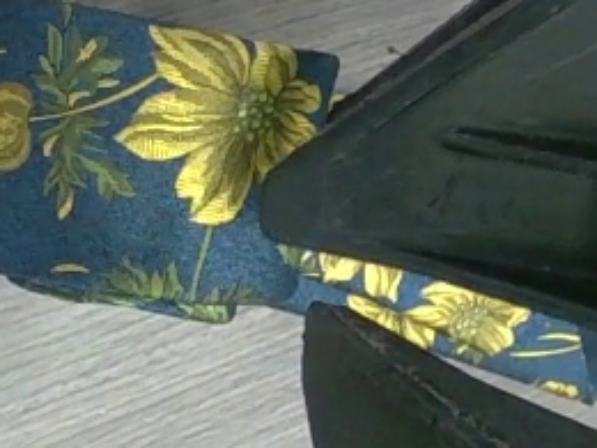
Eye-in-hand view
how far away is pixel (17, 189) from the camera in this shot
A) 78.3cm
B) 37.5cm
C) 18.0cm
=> C) 18.0cm
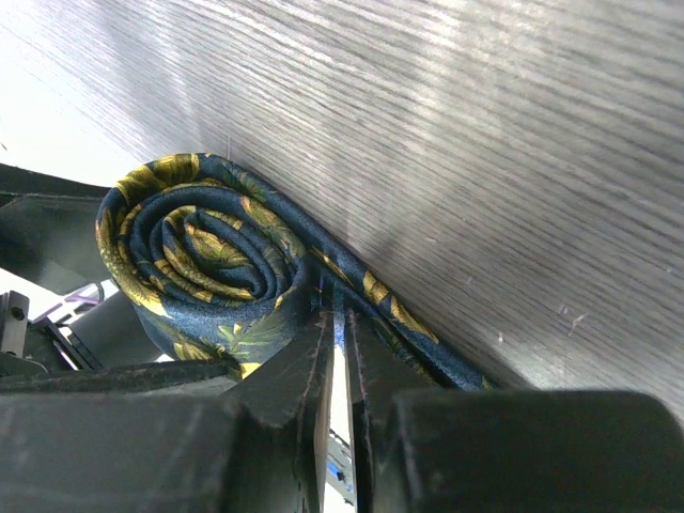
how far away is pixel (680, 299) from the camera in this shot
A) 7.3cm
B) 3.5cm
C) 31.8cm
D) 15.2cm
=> A) 7.3cm
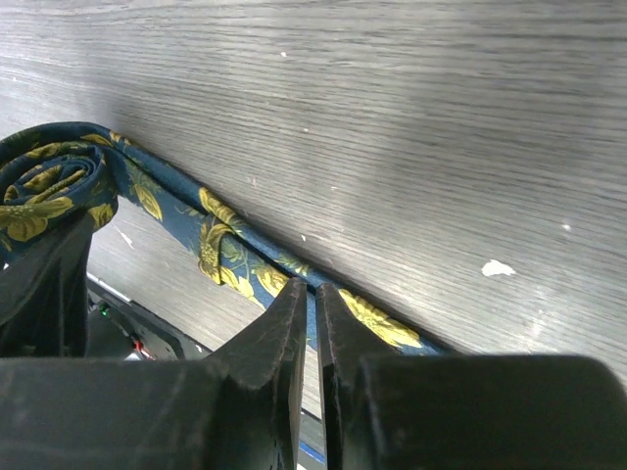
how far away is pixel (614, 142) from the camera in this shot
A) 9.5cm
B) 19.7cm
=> A) 9.5cm
